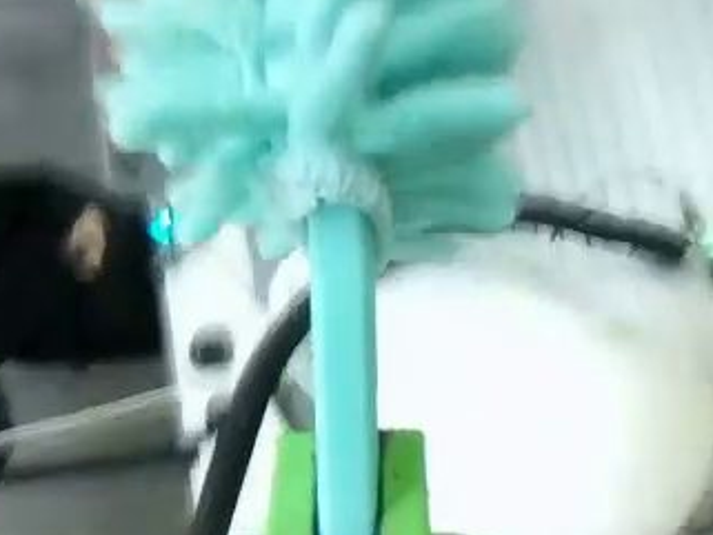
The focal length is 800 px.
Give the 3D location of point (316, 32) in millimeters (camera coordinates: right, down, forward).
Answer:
(-6, -35, 117)

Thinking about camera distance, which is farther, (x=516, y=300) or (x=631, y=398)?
(x=516, y=300)

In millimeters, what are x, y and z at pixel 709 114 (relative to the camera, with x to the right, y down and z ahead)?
(304, -133, 635)

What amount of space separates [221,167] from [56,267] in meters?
1.62

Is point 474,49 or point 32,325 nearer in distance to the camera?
point 474,49

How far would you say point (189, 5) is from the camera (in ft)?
0.41

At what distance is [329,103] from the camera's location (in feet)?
0.38

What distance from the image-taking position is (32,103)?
107.57 inches

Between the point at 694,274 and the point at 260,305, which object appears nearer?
the point at 694,274

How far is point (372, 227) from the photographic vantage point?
0.12 metres

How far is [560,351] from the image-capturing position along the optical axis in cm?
30.9

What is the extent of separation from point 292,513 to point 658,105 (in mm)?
655

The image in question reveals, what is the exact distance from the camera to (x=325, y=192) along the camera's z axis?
0.386ft

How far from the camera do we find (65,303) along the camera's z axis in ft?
5.37

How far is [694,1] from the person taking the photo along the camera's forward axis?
63.3cm

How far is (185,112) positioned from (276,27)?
20mm
